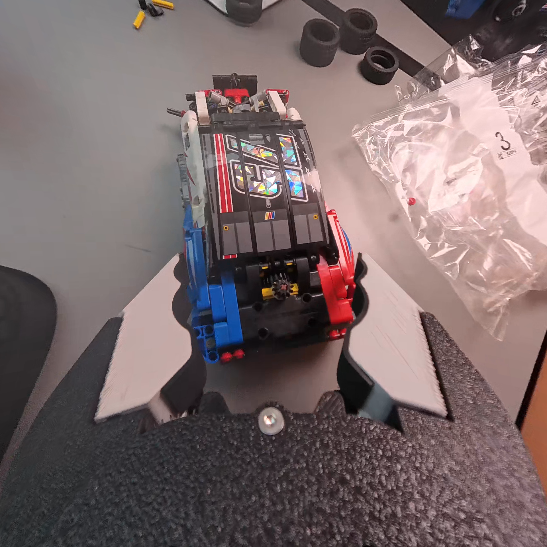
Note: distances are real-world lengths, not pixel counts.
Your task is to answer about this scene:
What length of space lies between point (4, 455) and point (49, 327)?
0.079m

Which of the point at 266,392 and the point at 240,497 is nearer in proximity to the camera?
the point at 240,497

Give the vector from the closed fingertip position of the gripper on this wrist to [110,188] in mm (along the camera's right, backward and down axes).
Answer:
(-143, -48, -60)

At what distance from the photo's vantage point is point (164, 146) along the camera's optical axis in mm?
219

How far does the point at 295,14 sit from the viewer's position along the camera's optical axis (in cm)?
29.4

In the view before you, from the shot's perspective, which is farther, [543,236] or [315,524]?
[543,236]

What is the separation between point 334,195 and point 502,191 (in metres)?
0.154

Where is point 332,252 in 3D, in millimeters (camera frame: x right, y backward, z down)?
(40, -157, -14)

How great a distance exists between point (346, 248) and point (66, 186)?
0.238m

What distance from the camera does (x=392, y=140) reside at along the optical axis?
227 millimetres

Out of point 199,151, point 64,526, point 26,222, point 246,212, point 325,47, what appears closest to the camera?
point 64,526

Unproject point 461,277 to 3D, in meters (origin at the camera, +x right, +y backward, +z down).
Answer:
(0.156, -0.190, 0.003)

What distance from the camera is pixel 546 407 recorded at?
18.5 cm

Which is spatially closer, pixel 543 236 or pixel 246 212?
pixel 246 212

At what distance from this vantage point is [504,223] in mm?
211

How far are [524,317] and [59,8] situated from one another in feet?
1.879

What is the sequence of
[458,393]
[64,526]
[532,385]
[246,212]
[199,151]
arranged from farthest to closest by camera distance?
[532,385] > [199,151] > [246,212] > [458,393] > [64,526]

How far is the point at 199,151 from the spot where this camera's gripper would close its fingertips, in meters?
0.090

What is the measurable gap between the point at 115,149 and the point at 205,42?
17.0 centimetres

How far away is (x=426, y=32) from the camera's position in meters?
0.320

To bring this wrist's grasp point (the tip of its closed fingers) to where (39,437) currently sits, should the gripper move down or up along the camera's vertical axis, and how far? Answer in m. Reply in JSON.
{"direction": "down", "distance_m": 0.052}

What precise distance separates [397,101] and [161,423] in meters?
0.374

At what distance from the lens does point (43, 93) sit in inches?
8.51

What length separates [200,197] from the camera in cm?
15.6

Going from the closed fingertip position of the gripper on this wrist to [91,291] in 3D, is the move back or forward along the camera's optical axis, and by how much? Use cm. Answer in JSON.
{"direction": "forward", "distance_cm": 2.5}

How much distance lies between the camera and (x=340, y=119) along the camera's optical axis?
0.257 meters

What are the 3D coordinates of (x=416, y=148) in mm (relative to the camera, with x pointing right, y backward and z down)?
(142, -228, -125)
